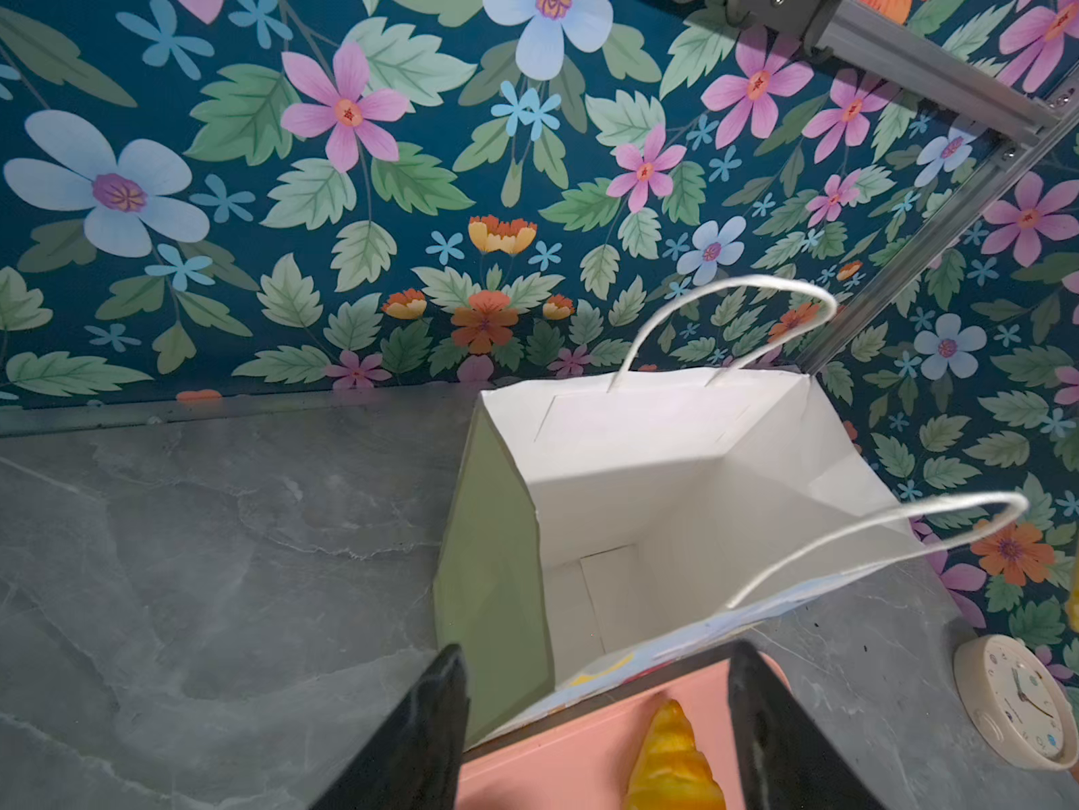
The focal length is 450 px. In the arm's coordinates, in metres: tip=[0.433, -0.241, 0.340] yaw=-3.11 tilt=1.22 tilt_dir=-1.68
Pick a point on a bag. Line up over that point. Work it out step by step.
Bag: pixel (733, 499)
Going straight down, the gripper lands at: (434, 793)
Offset right in the image ≈ 0.161 m
Offset up in the image ≈ 0.151 m
Image right, in the arm's axes = (cos(yaw), sin(yaw)) = (cos(-3.11), sin(-3.11)) = (-1.000, -0.032)
Image up, in the arm's axes = (-sin(yaw), cos(yaw)) = (0.032, -1.000)
Move = offset right * image right + offset up * image up = 0.161 * (-1.000, -0.032) + 0.151 * (0.032, -1.000) = (-0.156, -0.156) m
New position = tip + move = (0.433, -0.241) + (-0.156, -0.156) = (0.277, -0.397) m
Distance to move = sqrt((-0.156)^2 + (-0.156)^2) = 0.221 m
Already lined up (within 0.02 m)? 0.221 >= 0.02, so no
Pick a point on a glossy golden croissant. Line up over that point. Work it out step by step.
Glossy golden croissant: pixel (670, 783)
Going straight down, the gripper lands at: (434, 793)
Offset right in the image ≈ 0.162 m
Offset up in the image ≈ 0.004 m
Image right, in the arm's axes = (cos(yaw), sin(yaw)) = (cos(-3.11), sin(-3.11)) = (-1.000, -0.032)
Image up, in the arm's axes = (-sin(yaw), cos(yaw)) = (0.032, -1.000)
Move = offset right * image right + offset up * image up = 0.162 * (-1.000, -0.032) + 0.004 * (0.032, -1.000) = (-0.162, -0.009) m
New position = tip + move = (0.433, -0.241) + (-0.162, -0.009) = (0.271, -0.250) m
Distance to move = sqrt((-0.162)^2 + (-0.009)^2) = 0.162 m
Already lined up (within 0.02 m)? 0.162 >= 0.02, so no
